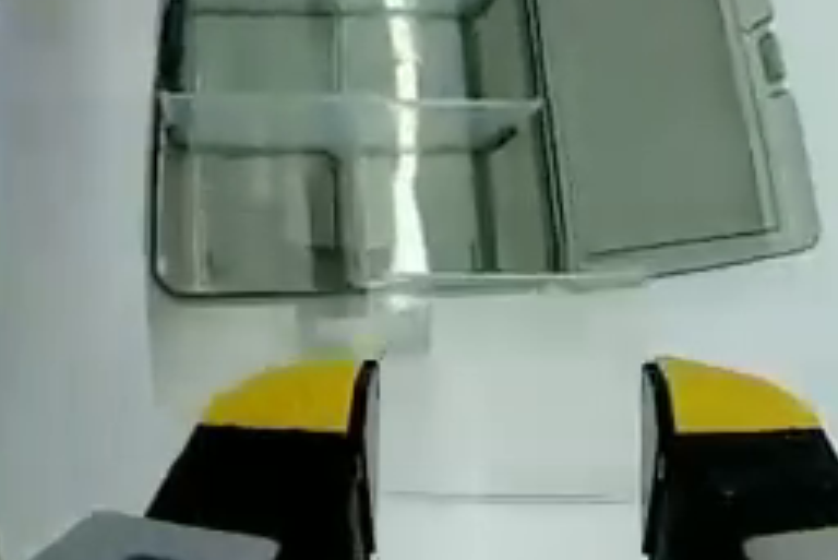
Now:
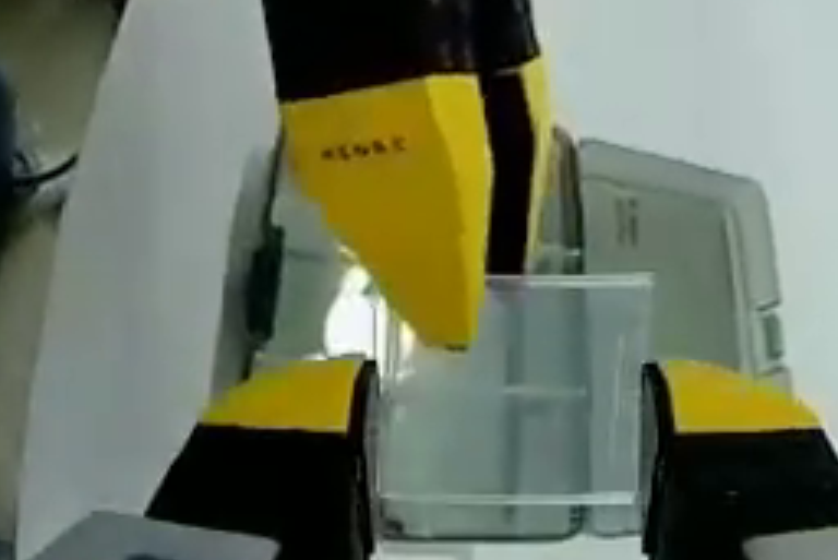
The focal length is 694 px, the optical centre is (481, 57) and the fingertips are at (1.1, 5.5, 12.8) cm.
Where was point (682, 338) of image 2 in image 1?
[661, 58]
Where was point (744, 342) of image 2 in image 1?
[739, 64]
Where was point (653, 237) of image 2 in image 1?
out of view
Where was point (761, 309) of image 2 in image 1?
[753, 29]
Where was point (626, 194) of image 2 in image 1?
out of view
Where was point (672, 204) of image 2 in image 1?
out of view
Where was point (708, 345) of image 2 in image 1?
[695, 66]
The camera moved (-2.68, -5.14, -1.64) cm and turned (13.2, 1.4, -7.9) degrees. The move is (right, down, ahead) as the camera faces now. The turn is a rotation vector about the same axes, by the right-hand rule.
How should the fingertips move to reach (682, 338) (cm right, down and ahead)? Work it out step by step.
Match in image 1: (661, 58)
Lens distortion: too large to triangulate
Depth ≈ 28.8 cm
Right of the camera ≈ 9.1 cm
Down from the camera ≈ 12.8 cm
Offset = (right, down, depth) - fingertips = (9.1, 12.8, 28.8) - (1.1, 5.5, 12.8) = (8.0, 7.3, 16.0) cm
Between the fingers? no
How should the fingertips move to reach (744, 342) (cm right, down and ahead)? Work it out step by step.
Match in image 1: (739, 64)
Lens distortion: too large to triangulate
Depth ≈ 29.6 cm
Right of the camera ≈ 12.6 cm
Down from the camera ≈ 13.7 cm
Offset = (right, down, depth) - fingertips = (12.6, 13.7, 29.6) - (1.1, 5.5, 12.8) = (11.5, 8.2, 16.8) cm
Between the fingers? no
